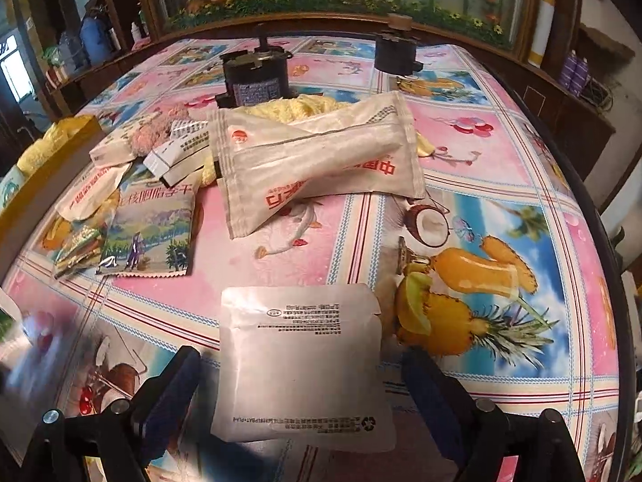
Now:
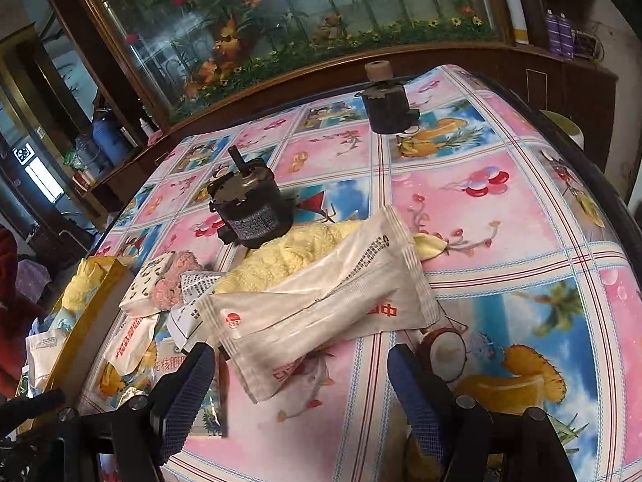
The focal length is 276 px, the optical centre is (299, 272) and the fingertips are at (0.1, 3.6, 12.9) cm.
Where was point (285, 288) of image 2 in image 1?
[293, 126]
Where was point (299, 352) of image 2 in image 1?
[302, 175]
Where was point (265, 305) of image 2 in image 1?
[276, 129]
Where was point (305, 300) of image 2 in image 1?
[316, 133]
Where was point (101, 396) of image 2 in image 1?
[42, 252]
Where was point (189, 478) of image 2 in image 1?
[134, 328]
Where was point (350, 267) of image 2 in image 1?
[361, 122]
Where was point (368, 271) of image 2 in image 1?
[380, 123]
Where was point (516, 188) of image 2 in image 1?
[498, 138]
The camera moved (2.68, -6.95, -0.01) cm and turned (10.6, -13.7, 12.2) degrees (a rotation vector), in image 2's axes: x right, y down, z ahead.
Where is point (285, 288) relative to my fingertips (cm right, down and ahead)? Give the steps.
In image 1: (293, 126)
Lens distortion: too large to triangulate
Estimated depth ~ 15.9 cm
Right of the camera = (x - centre x) * depth / focal length = (285 - 299) * 15.9 / 276 = -0.8 cm
Down from the camera = (y - centre y) * depth / focal length = (288 - 272) * 15.9 / 276 = 0.9 cm
From the fingertips = (right, down, depth) - fingertips = (-0.8, 0.9, 15.9) - (0.1, 3.6, 12.9) = (-0.9, -2.7, 3.0) cm
Between the fingers? no
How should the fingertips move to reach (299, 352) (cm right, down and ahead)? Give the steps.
In image 1: (302, 175)
Lens distortion: small
Corrected for the turn = (302, 175) rotated by (-10.6, 13.7, -12.2) degrees = (352, 222)
Disparity in y = 222 - 352 = -130 px
Pixels from centre = 222 - 272 = -50 px
Depth = (focal length * move down - pixels from centre * move ahead) / disparity = (276 * (-6.95) - (-50) * (-0.01)) / (-130) = (-1918.2 - 0.5) / (-130) = -1918.7 / (-130) = 14.8 cm
Right of the camera = (x - centre x) * depth / focal length = (299 - 299) * 14.8 / 276 = 0.0 cm
Down from the camera = (y - centre y) * depth / focal length = (352 - 272) * 14.8 / 276 = 4.3 cm
From the fingertips = (right, down, depth) - fingertips = (0.0, 4.3, 14.8) - (0.1, 3.6, 12.9) = (-0.1, 0.7, 1.9) cm
Between the fingers? no
